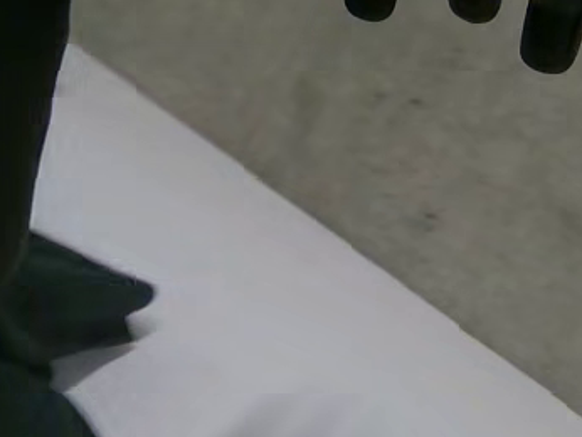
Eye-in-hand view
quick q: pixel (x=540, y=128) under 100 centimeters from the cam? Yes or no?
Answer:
yes
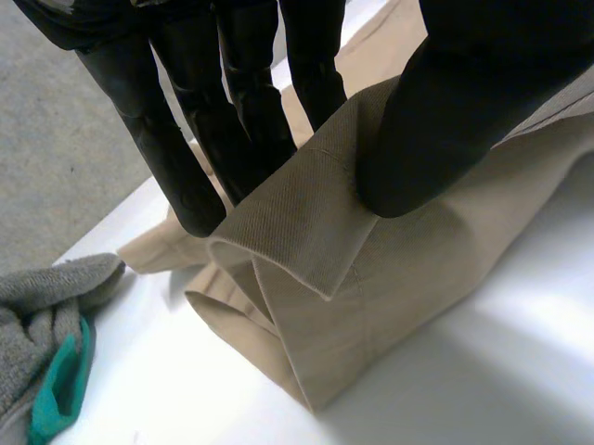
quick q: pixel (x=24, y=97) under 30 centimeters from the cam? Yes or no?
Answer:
no
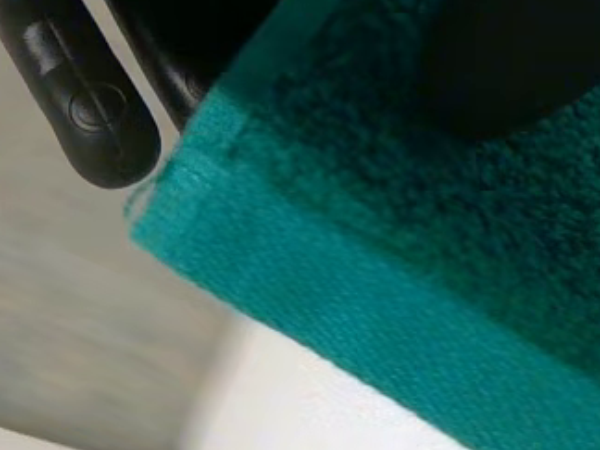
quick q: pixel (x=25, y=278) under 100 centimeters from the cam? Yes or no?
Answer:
yes
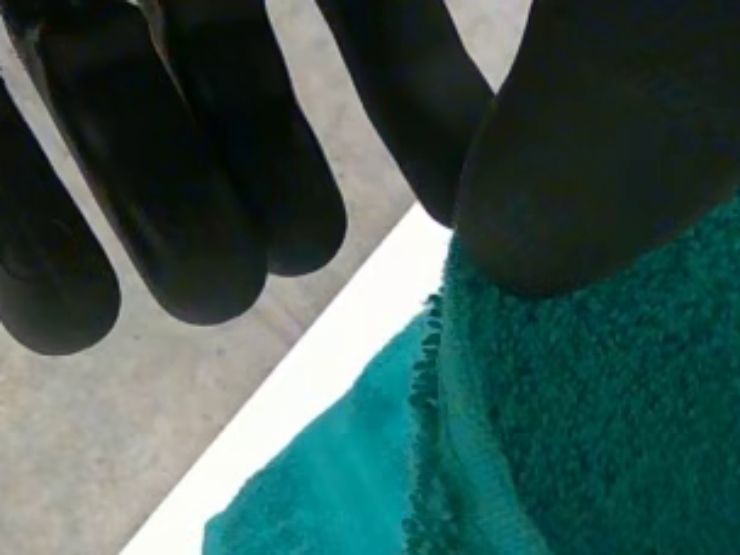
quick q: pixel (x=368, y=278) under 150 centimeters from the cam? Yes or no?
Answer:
yes
